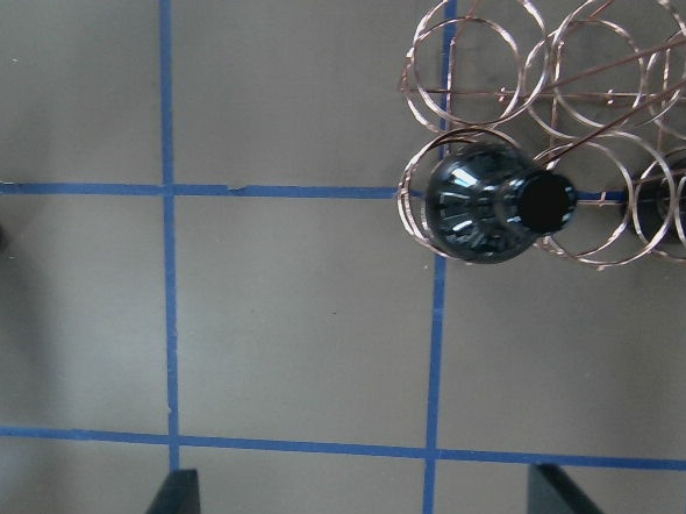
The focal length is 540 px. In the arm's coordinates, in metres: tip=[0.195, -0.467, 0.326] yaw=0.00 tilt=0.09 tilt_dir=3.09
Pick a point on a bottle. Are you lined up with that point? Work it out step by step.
Bottle: at (492, 200)
Going straight down, the gripper lands at: (366, 310)
Error right in the image ≈ 0.062 m
Error up in the image ≈ 0.086 m
Image right, in the arm's axes = (cos(yaw), sin(yaw)) = (cos(0.00), sin(0.00)) = (1.000, 0.000)
Image up, in the arm's axes = (-sin(yaw), cos(yaw)) = (0.000, 1.000)
Move = error right × image right + error up × image up = 0.062 × (1.000, 0.000) + 0.086 × (0.000, 1.000) = (0.062, 0.086) m
Target = tip + move = (0.195, -0.467) + (0.062, 0.086) = (0.257, -0.381) m
Distance to move = √(0.062² + 0.086²) = 0.106 m
Lined up (within 0.02 m)? 0.106 ≥ 0.02, so no
